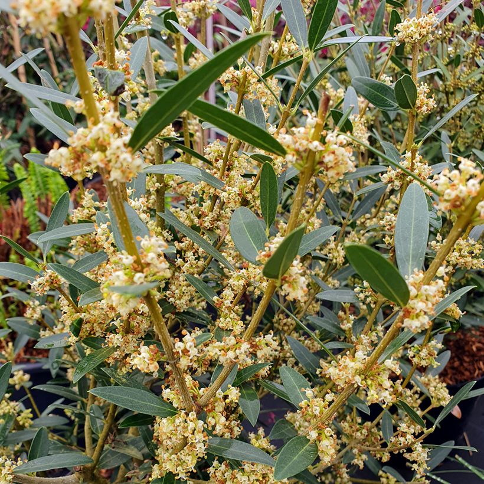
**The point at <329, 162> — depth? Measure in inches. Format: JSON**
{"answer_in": 10.6}

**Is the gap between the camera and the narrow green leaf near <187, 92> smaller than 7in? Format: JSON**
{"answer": false}

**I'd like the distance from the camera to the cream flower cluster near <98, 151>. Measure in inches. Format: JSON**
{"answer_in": 10.0}

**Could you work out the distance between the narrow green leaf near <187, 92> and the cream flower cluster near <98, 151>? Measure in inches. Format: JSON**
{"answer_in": 1.5}

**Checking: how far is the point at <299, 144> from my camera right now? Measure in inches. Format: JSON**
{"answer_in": 10.5}

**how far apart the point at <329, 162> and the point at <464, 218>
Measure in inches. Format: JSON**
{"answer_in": 2.2}

